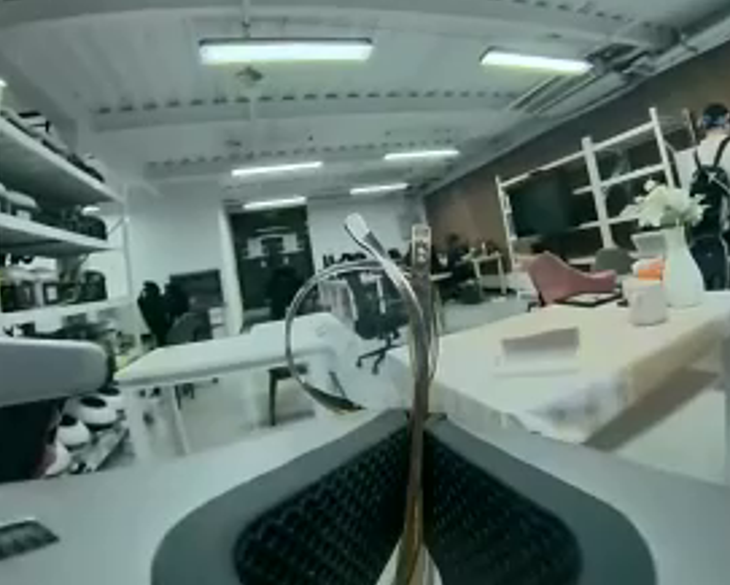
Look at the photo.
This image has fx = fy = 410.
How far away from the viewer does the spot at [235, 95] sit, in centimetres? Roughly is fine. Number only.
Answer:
375
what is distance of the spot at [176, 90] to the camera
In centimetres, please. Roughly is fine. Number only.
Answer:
340
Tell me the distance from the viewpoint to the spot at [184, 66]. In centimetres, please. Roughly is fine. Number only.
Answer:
299
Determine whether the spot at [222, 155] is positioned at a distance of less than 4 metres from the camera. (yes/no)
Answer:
no
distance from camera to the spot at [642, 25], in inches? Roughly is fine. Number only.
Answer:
110
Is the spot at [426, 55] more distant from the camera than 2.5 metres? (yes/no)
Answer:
yes
